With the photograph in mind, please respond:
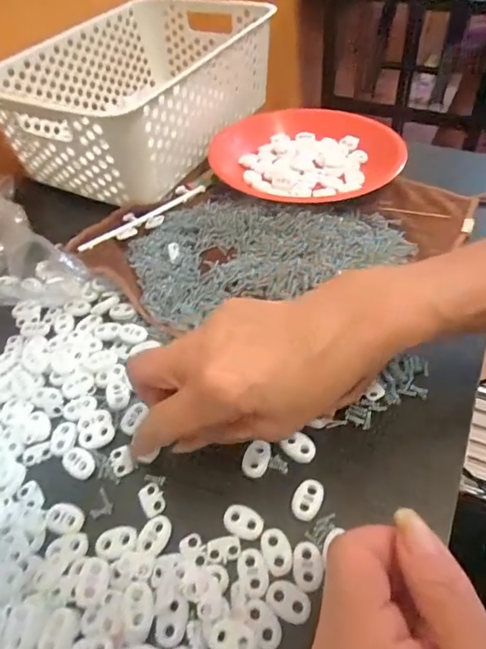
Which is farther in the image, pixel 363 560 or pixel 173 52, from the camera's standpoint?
pixel 173 52

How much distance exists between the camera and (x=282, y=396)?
235 millimetres

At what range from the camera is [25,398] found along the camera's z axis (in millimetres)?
332

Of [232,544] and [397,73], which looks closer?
[232,544]

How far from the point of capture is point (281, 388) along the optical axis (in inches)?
9.21

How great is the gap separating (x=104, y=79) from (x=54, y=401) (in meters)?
0.343

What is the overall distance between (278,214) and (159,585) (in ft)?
0.979

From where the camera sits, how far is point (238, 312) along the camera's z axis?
260 millimetres

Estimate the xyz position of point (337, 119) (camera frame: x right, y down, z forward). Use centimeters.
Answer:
(11.0, -23.9, 52.5)

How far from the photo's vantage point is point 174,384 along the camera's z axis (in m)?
0.262

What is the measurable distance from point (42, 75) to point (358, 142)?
0.326 meters

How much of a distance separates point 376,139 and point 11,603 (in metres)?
0.485

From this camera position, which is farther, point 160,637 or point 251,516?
point 251,516

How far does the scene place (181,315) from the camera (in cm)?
36.6

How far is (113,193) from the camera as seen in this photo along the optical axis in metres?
0.462

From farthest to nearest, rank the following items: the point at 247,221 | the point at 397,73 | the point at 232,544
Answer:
the point at 397,73
the point at 247,221
the point at 232,544

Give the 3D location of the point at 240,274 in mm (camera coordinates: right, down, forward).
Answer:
(-3, -43, 389)

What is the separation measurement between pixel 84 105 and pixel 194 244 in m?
0.195

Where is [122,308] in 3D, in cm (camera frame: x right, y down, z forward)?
(-9.7, -1.4, 37.5)

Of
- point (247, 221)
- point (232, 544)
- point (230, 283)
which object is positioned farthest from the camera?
point (247, 221)

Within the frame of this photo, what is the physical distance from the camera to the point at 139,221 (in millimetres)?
441

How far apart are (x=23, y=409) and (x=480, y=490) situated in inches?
25.15

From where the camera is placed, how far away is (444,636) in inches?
6.72
